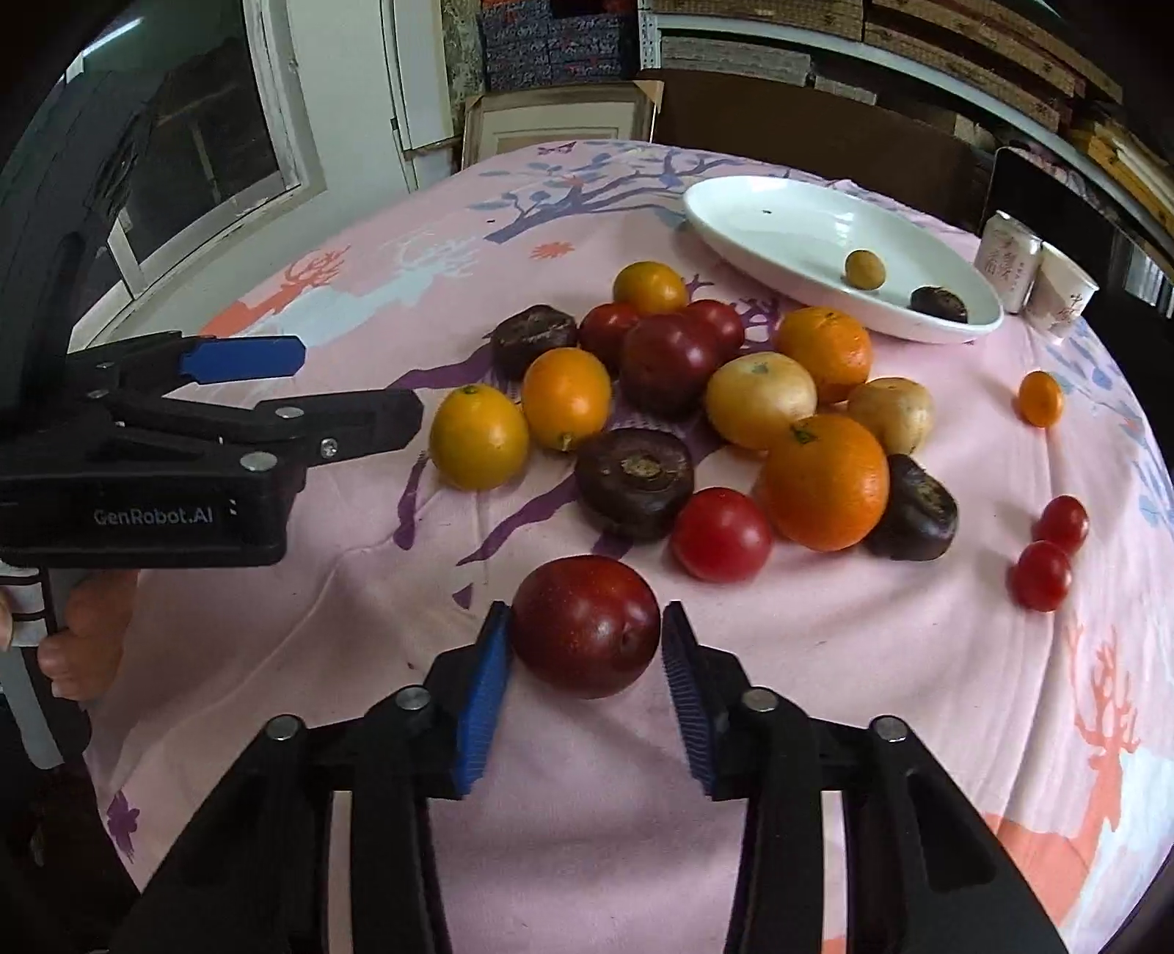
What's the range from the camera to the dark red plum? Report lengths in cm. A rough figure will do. 10 cm
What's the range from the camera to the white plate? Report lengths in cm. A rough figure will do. 32 cm
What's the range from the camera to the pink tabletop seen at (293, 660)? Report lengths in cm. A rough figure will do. 13 cm
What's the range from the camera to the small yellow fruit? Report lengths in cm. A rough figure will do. 23 cm
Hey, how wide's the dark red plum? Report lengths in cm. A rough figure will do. 4 cm
